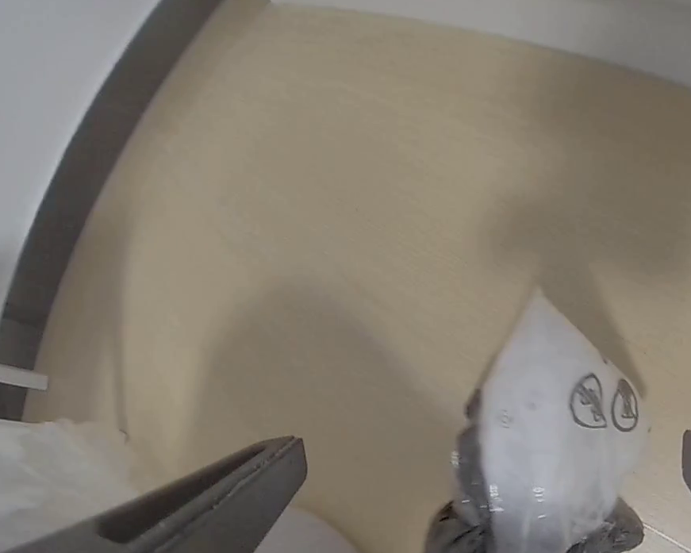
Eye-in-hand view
Could you estimate how much farther pixel (157, 463) is from the camera than pixel (402, 309)?
a) 14.7 cm
b) 7.0 cm
=> a
For this image, determine the depth of pixel (627, 58).
a) 20.5 cm
b) 10.4 cm
=> a
In this image, which is closer: pixel (251, 107) or pixel (544, 224)?
a) pixel (251, 107)
b) pixel (544, 224)
=> b
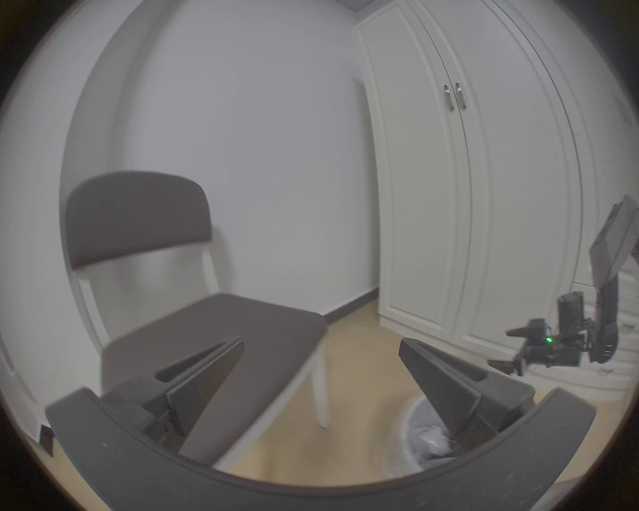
Could you estimate how much farther pixel (308, 279) is from the camera than pixel (277, 192)?
a) 5.6 cm
b) 7.9 cm
c) 11.1 cm
d) 15.6 cm
=> d
For this image, determine the depth of pixel (347, 137).
a) 148.1 cm
b) 85.9 cm
=> b
In this image, which is closer: pixel (285, 312) or pixel (320, 177)?
a) pixel (285, 312)
b) pixel (320, 177)
=> a
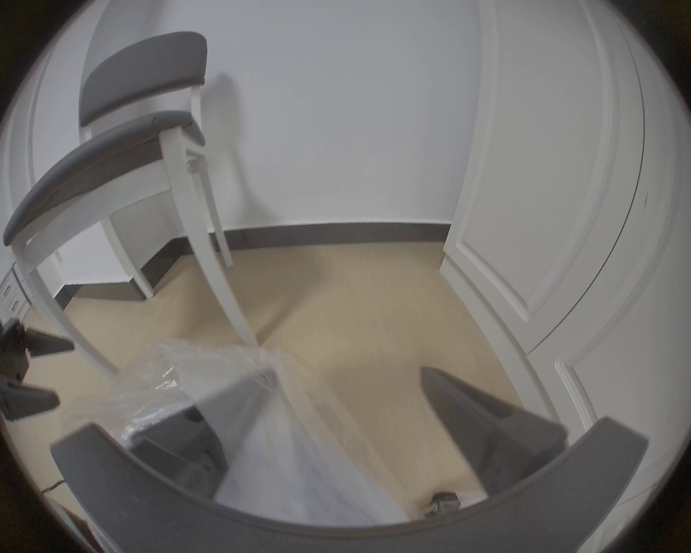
Could you estimate how much farther pixel (398, 220) is from the camera than pixel (313, 378)?
a) 78.1 cm
b) 17.2 cm
c) 8.1 cm
d) 36.6 cm
=> d
For this image, determine the depth of pixel (307, 244).
a) 72.5 cm
b) 317.2 cm
c) 193.9 cm
d) 118.6 cm
=> a
In this image, which is closer: pixel (315, 348) or pixel (230, 271)?
a) pixel (315, 348)
b) pixel (230, 271)
=> a
